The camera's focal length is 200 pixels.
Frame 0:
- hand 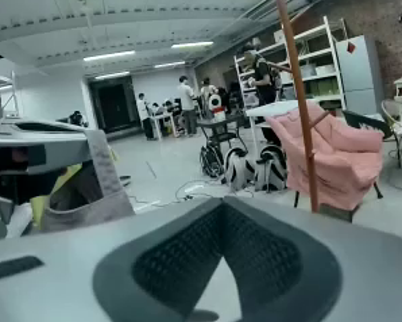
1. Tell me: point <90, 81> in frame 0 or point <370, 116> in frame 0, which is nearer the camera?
point <370, 116> in frame 0
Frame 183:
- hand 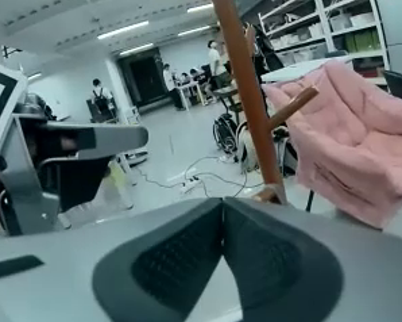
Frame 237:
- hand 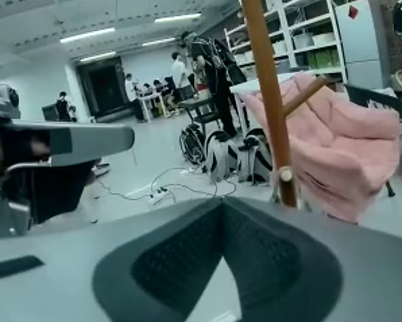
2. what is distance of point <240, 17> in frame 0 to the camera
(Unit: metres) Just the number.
3.43
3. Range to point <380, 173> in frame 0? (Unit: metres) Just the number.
1.58
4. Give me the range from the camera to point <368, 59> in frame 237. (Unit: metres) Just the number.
1.85
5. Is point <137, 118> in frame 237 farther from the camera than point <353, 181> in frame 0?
yes
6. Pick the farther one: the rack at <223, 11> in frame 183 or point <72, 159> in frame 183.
rack at <223, 11> in frame 183
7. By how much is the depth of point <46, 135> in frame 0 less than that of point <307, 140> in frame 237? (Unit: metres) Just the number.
0.92
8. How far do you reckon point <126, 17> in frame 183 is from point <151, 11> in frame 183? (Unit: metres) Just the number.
0.62
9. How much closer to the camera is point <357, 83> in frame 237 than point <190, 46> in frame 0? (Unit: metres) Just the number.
2.32
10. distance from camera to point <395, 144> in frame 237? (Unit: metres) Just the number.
0.79
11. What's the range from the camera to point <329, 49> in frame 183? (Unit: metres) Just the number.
2.49
